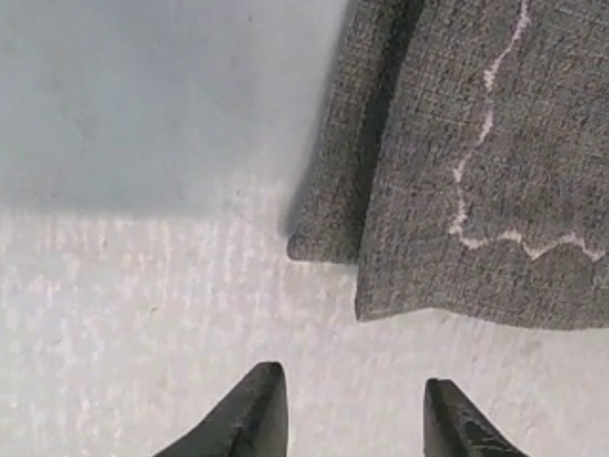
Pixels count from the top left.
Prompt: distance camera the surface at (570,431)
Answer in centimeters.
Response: Along the camera's viewing axis, the surface at (570,431) is 23.5 cm out.

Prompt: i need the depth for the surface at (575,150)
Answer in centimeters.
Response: Relative to the camera, the surface at (575,150) sits at a depth of 18.3 cm.

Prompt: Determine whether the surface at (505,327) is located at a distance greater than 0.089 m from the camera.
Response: yes

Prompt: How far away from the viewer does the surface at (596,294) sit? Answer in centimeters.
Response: The estimated depth of the surface at (596,294) from the camera is 20.3 cm.

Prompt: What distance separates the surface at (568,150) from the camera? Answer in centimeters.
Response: From where the picture was taken, the surface at (568,150) is about 18.2 cm away.

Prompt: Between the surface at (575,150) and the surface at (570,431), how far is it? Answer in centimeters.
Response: A straight line from the surface at (570,431) to the surface at (575,150) would be 9.6 cm long.

